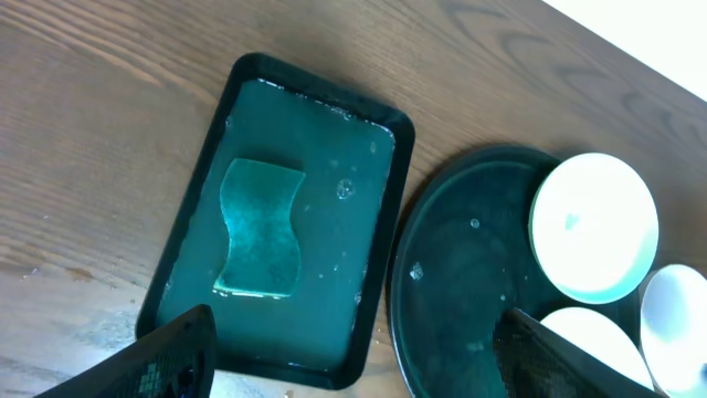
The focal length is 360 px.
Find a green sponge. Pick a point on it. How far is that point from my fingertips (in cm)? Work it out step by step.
Where the fingertips would meet: pixel (352, 326), depth ≈ 9.5 cm
Green sponge: pixel (261, 184), depth ≈ 31.8 cm
Forward = object depth − fingertip depth = 31.8 − 9.5 = 22.3 cm
Right of the fingertips ≈ -8.3 cm
Down from the fingertips ≈ -4.7 cm
Distance = √(forward² + right² + down²) = √(22.3² + (-8.3)² + (-4.7)²) = 24.3 cm
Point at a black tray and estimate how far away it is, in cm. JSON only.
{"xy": [256, 66], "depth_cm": 34.3}
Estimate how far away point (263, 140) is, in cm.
34.9
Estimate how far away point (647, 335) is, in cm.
48.3
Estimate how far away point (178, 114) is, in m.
0.332
